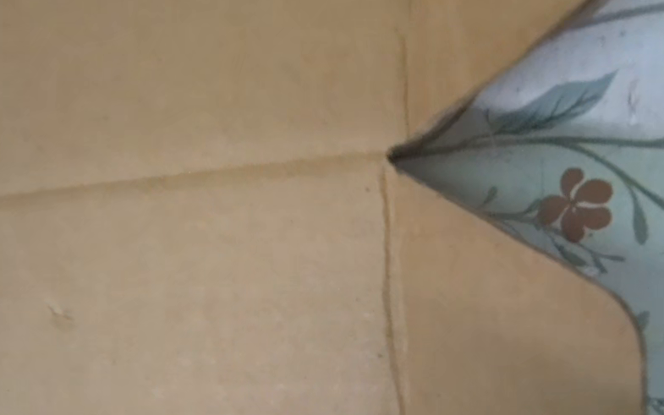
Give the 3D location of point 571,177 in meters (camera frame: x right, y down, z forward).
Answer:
(0.053, -0.007, 0.122)

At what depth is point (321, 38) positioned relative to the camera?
0.431 feet

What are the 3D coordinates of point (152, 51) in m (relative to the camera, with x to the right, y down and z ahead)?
(-0.036, -0.030, 0.141)

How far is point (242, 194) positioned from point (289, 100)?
21 millimetres

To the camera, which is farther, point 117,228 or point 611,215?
point 117,228

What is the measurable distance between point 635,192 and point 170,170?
101 millimetres

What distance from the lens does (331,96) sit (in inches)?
5.12

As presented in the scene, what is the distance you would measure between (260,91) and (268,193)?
20mm

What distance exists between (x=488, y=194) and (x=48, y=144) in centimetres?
10.1

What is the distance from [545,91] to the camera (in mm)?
128

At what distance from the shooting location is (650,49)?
0.394 feet

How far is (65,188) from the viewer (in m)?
0.148

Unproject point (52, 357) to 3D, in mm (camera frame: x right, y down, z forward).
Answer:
(-62, 34, 145)

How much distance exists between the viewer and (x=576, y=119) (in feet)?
0.407

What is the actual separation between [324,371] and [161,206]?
4.9 centimetres

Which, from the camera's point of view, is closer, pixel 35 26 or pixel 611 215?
pixel 611 215

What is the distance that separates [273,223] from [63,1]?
0.230 ft

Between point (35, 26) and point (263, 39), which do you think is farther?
point (35, 26)

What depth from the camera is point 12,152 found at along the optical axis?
157 mm

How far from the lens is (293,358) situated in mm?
121

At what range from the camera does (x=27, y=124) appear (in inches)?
6.10
